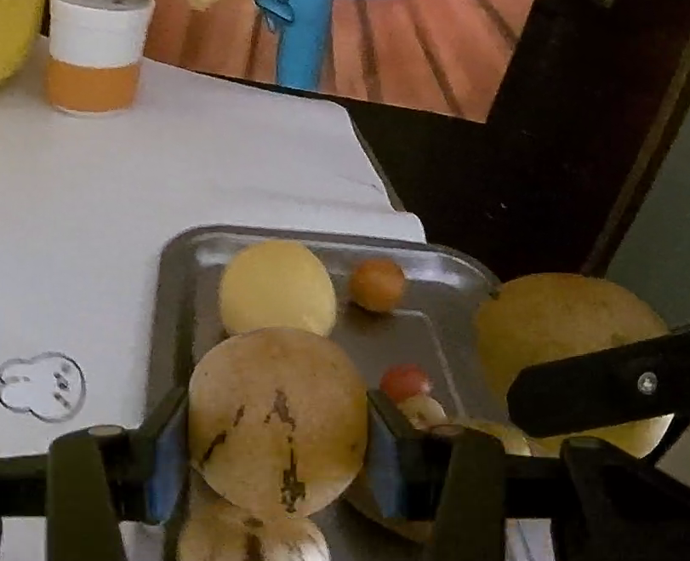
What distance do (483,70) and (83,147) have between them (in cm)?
68.2

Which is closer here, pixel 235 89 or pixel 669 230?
pixel 235 89

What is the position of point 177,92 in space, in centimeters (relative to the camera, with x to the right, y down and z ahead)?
(-14.9, -16.9, 53.6)

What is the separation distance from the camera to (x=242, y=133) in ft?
1.660

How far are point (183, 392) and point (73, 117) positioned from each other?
37.9 centimetres

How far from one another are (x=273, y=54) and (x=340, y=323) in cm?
59.1

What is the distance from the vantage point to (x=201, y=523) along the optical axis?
7.44 inches

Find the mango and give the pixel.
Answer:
(577, 341)

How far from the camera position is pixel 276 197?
437mm

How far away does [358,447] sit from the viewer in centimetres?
14.0

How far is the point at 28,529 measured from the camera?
0.197 metres

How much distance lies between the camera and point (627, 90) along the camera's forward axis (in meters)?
0.835

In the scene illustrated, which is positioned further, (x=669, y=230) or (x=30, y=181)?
(x=669, y=230)

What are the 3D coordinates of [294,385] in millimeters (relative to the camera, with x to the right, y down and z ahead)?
(-11, 23, 137)

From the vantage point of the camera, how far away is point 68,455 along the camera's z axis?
92mm

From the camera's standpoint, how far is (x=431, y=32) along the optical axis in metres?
0.857

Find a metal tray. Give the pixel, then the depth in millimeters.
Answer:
(178, 295), 315 millimeters

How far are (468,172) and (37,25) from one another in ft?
2.488

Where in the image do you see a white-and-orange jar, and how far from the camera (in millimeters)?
(97, 53), 422 millimeters

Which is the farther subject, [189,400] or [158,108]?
[158,108]
